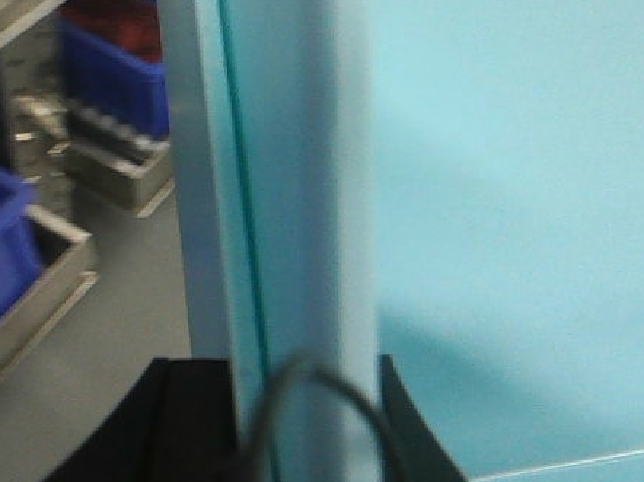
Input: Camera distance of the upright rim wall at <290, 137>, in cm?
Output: 8.4 cm.
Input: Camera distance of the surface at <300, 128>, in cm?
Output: 8.1 cm.
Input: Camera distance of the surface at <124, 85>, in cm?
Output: 99.2 cm.
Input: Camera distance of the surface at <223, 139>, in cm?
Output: 10.1 cm.
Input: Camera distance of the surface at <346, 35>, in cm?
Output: 7.7 cm.
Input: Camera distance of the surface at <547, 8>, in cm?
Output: 19.8 cm.
